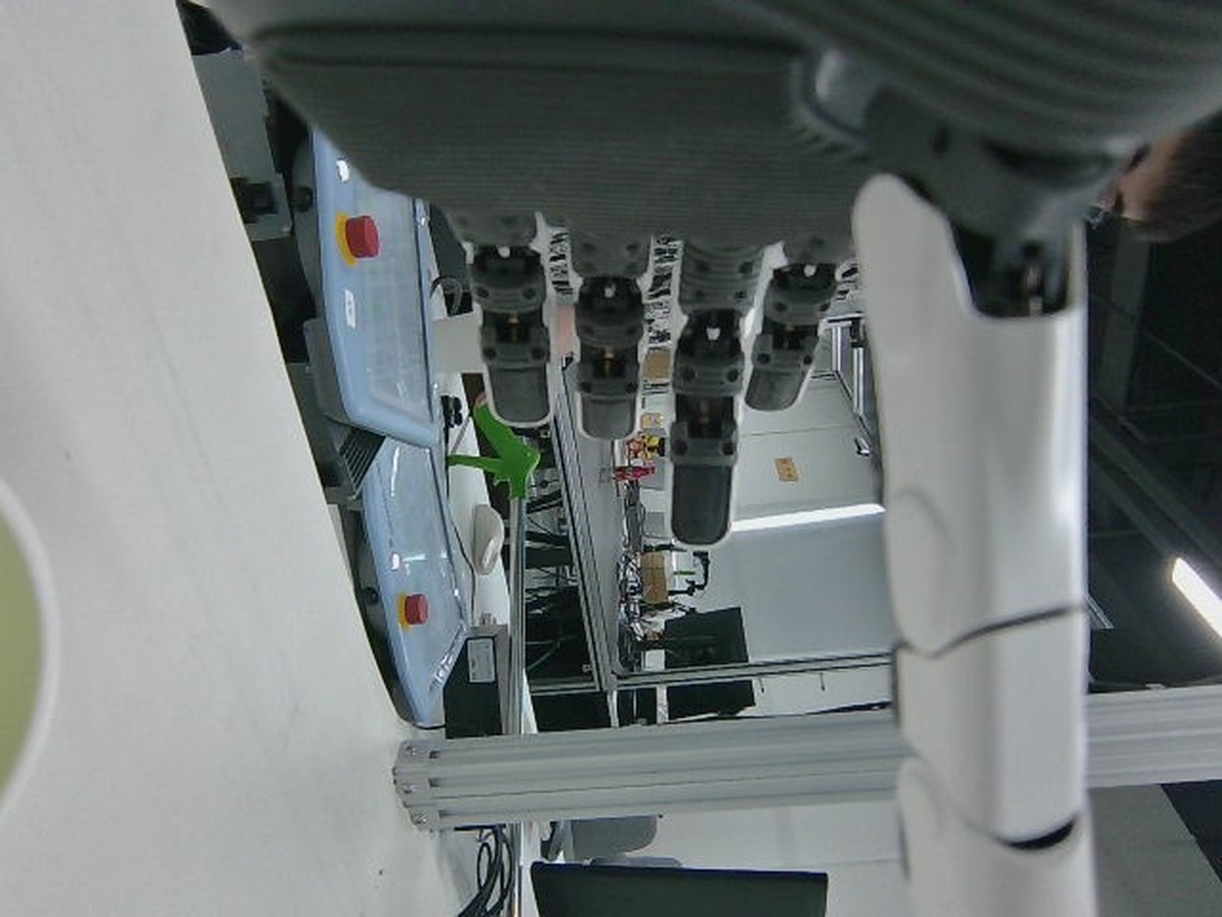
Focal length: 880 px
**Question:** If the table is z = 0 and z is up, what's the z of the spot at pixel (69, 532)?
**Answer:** 0.000 meters.

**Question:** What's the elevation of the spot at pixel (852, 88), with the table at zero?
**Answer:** 0.262 meters.

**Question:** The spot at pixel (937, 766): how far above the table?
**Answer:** 0.271 meters.

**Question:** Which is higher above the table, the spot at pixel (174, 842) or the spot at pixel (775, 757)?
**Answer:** The spot at pixel (775, 757).

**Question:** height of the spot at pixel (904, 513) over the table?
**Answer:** 0.267 meters.

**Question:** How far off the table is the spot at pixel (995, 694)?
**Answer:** 0.275 meters.

